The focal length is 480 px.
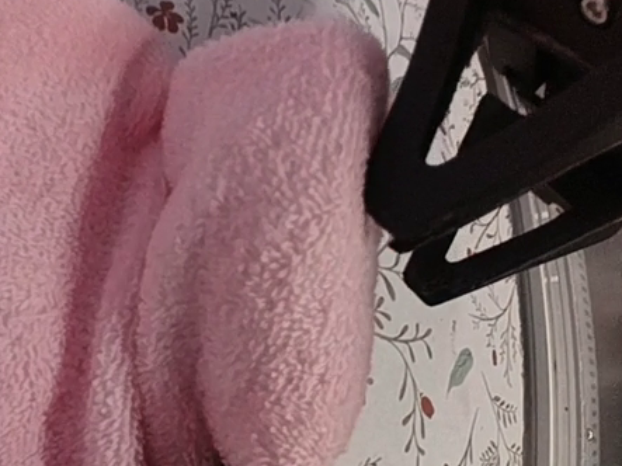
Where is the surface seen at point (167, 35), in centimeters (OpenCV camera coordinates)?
(-4.6, -6.5, 14.3)

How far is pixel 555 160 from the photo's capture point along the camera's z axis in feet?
0.261

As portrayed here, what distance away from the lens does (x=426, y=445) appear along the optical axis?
0.175 meters

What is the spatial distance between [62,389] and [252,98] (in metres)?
0.067

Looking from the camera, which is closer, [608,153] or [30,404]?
[30,404]

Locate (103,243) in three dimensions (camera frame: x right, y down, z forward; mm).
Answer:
(-45, 2, 97)

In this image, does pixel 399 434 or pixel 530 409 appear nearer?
pixel 399 434

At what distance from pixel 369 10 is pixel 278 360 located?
0.748 feet

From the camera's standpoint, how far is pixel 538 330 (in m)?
0.284

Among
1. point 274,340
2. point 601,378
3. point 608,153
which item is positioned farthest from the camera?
point 601,378

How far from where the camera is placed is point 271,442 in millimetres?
72

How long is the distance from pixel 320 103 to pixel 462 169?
0.029 meters

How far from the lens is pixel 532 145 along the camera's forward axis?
0.265 ft

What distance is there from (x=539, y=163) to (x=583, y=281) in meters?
0.375

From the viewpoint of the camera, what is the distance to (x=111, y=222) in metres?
0.100

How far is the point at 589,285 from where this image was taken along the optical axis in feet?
1.334

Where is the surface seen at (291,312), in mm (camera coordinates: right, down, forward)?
(-3, 13, 76)

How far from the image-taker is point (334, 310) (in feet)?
0.258

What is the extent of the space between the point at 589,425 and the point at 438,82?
1.172 feet

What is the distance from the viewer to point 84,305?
0.090 m

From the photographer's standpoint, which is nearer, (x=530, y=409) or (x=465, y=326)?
(x=465, y=326)

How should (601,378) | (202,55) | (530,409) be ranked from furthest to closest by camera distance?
(601,378) > (530,409) > (202,55)
